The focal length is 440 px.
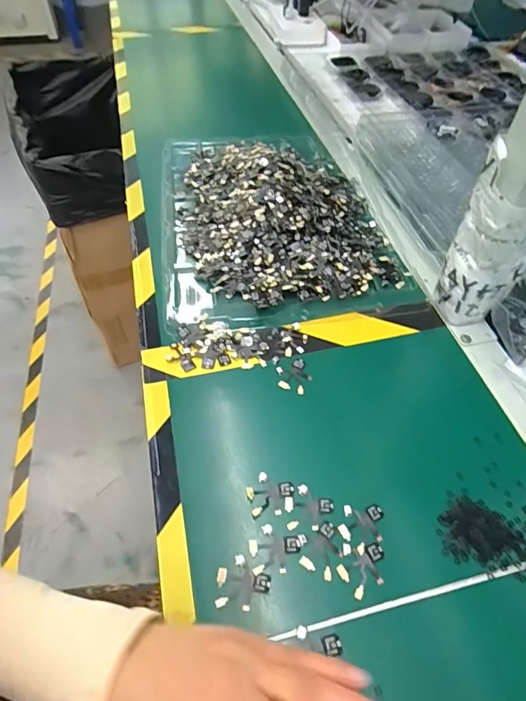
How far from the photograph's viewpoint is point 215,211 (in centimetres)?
53.3

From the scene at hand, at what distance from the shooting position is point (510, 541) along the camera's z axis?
311 millimetres

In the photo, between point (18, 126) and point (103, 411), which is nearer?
point (18, 126)

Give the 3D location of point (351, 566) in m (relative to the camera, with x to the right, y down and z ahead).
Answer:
(0.060, 0.147, 0.298)

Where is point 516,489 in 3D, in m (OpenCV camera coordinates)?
(0.196, 0.108, 0.338)

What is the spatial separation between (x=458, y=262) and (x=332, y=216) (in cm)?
18.0

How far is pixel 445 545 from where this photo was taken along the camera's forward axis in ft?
1.01

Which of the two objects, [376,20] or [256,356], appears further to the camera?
[376,20]

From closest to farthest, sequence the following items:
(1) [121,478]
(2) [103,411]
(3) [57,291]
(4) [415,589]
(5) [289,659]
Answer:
1. (5) [289,659]
2. (4) [415,589]
3. (1) [121,478]
4. (2) [103,411]
5. (3) [57,291]

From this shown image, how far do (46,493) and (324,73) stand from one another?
1.15m

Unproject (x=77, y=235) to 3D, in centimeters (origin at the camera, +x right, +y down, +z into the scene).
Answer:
(-42.5, -26.3, 99.5)

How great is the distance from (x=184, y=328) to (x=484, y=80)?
808 millimetres

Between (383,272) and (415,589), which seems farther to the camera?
(383,272)

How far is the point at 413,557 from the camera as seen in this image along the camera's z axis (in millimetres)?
304

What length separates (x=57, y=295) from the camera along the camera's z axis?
5.018 ft

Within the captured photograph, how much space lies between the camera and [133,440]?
1201 millimetres

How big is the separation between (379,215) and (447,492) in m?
0.37

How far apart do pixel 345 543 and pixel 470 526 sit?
9.2 cm

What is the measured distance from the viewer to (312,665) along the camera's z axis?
0.22m

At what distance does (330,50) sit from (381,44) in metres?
0.11

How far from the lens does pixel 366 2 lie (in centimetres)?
95.7

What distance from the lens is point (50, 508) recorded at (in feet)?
3.58

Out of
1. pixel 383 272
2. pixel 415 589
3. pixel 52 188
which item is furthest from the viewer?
pixel 52 188
